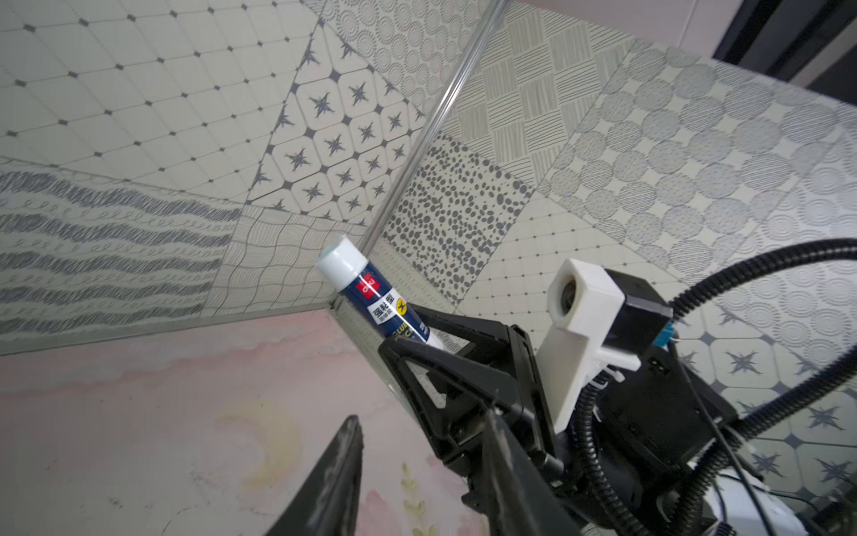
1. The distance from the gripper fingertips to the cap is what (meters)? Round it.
0.09 m
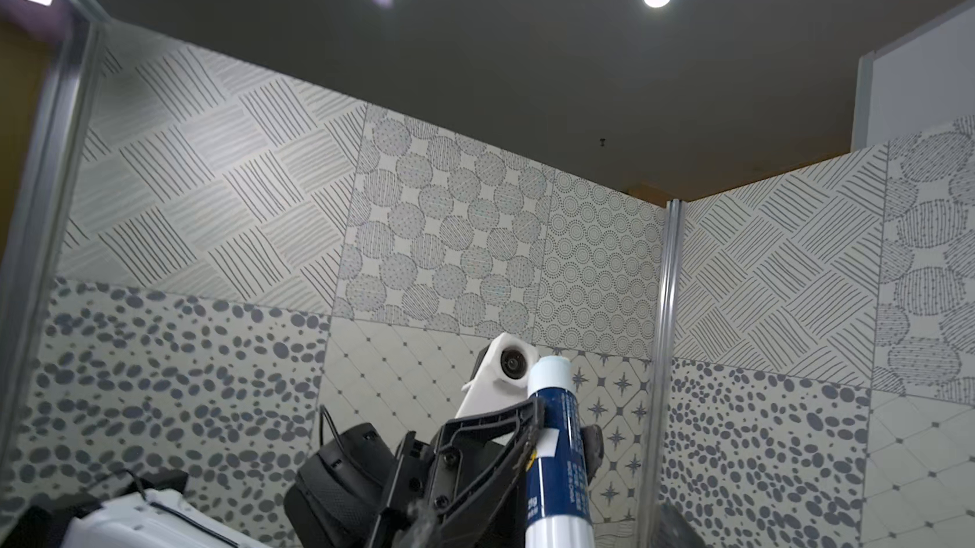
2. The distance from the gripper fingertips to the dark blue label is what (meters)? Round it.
0.05 m
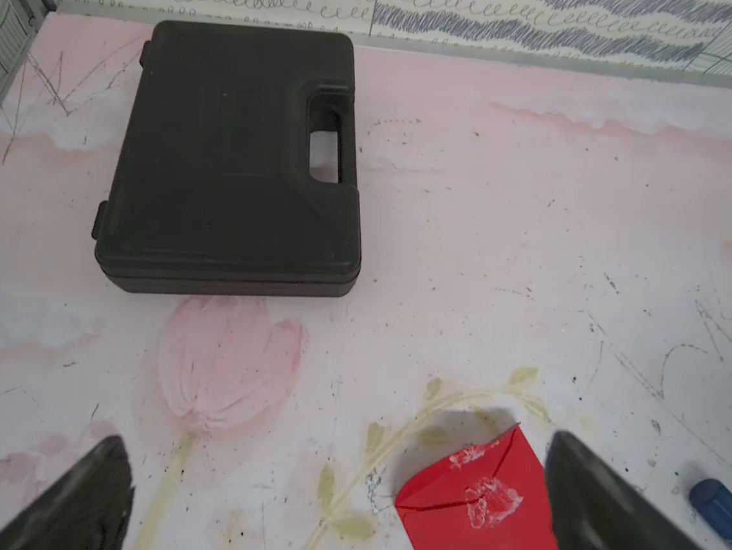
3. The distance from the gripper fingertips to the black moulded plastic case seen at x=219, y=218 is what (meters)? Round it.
0.24 m
